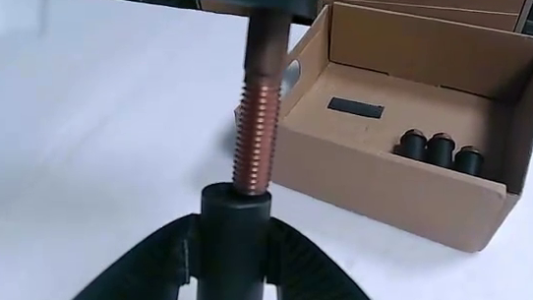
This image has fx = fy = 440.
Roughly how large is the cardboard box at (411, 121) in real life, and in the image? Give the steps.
True span ≈ 20.9 cm
Endpoints: (291, 91), (531, 152)
Span in the image = sqrt((531 - 291)^2 + (152 - 91)^2) = 248 px
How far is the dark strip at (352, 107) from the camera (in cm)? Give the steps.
True span ≈ 5.0 cm
Endpoints: (329, 103), (381, 113)
Span in the image = sqrt((381 - 329)^2 + (113 - 103)^2) = 53 px
Depth = focal length * true span / span in the image = 440 * 5.0 / 53 = 41.5 cm
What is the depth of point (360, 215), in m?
0.33
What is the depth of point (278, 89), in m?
0.12
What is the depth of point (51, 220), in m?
0.36
